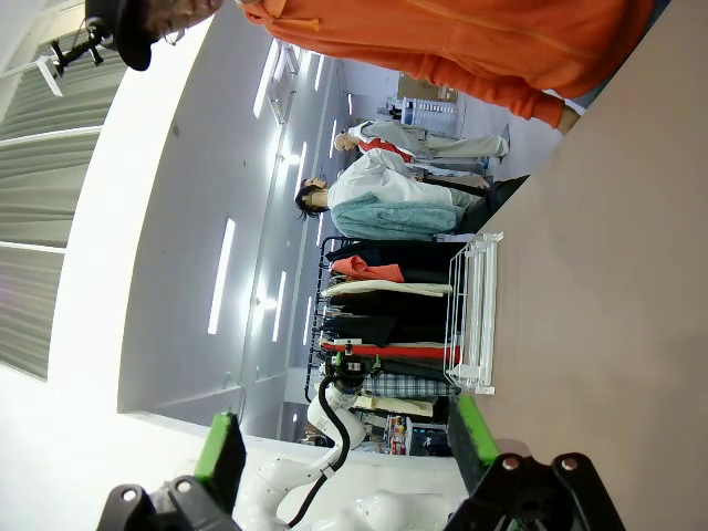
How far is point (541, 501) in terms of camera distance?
3.30 inches

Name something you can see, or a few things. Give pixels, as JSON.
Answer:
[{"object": "dispenser", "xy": [476, 315]}]

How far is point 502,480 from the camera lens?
0.09 meters

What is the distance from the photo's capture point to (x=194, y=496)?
81 millimetres
